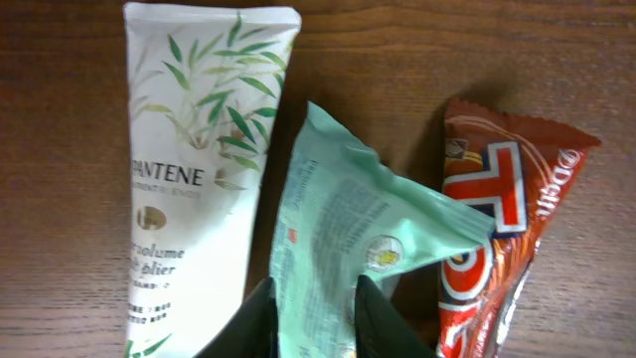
Prompt: depth of the packet seen at (515, 154)
Report lengths in cm. A rough figure will do. Answer in JSON.
Response: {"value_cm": 12}

Prompt: If you want to line up with the packet seen at (515, 154), is it a left or a right move? Answer in JSON.
Response: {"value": "right"}

Prompt: Which side would I find the green plastic sachet on relative to my fingers, left or right? Answer in JSON.
Response: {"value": "right"}

Prompt: Find the depth of the green plastic sachet. Report lengths in cm. A rough figure will do. Answer in JSON.
Response: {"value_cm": 10}

